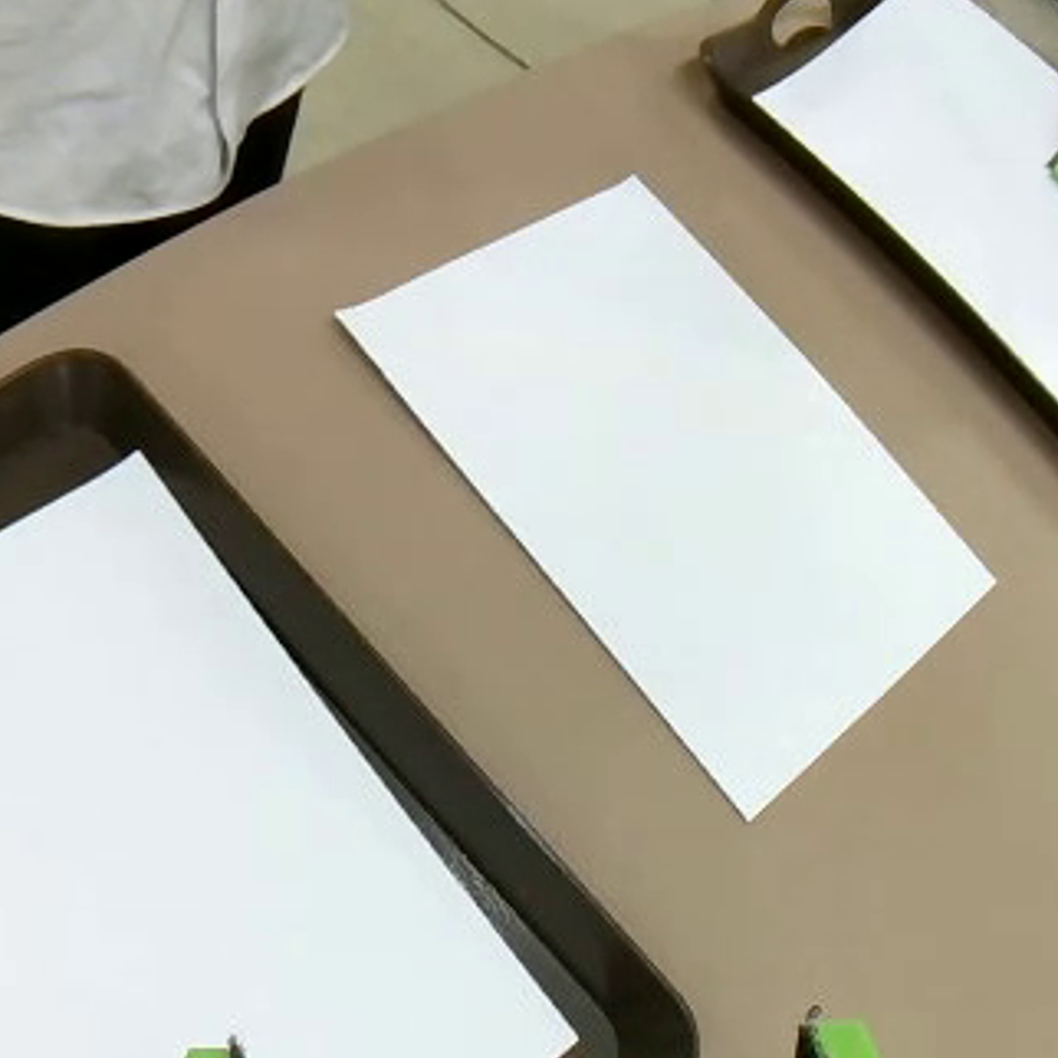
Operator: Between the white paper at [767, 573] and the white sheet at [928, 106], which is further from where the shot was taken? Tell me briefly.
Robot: The white sheet.
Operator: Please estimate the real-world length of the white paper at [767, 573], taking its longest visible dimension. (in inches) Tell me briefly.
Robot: Around 11.5 inches long.
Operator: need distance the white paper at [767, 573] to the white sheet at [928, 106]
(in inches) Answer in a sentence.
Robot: It's about 14.6 inches.
